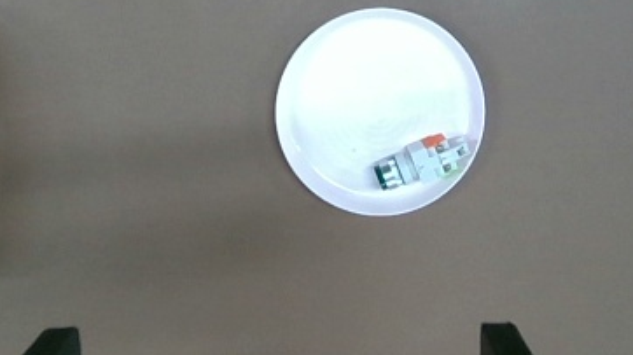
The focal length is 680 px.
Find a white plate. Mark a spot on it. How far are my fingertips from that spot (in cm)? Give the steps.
Where the fingertips would meet: pixel (281, 338), depth ≈ 16.4 cm
White plate: pixel (378, 81), depth ≈ 60.5 cm
Forward = object depth - fingertip depth = 60.5 - 16.4 = 44.1 cm
Right of the fingertips ≈ 5.8 cm
Down from the fingertips ≈ -6.9 cm
Distance = √(forward² + right² + down²) = √(44.1² + 5.8² + (-6.9)²) = 45.0 cm
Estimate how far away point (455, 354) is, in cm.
63.6
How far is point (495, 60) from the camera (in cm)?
60.6
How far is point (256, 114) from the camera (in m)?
0.616
